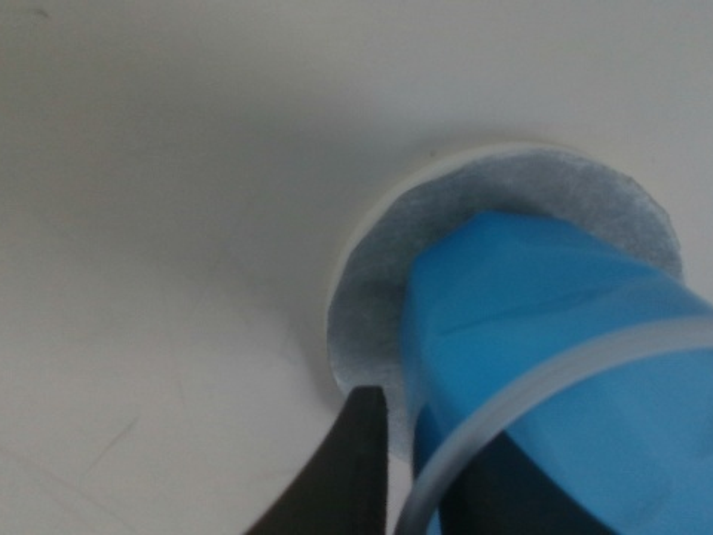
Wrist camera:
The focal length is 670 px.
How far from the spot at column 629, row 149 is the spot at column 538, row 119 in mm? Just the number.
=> 24
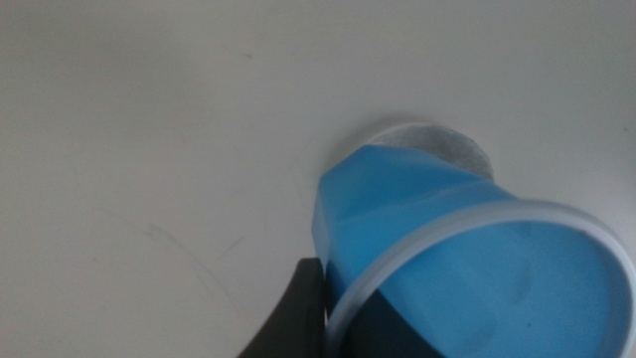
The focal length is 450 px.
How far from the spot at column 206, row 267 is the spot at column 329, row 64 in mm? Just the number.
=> 127
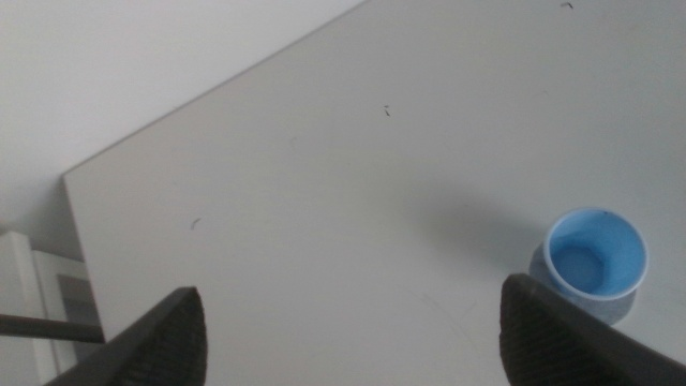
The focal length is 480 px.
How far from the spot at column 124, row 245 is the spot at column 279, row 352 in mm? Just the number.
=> 243
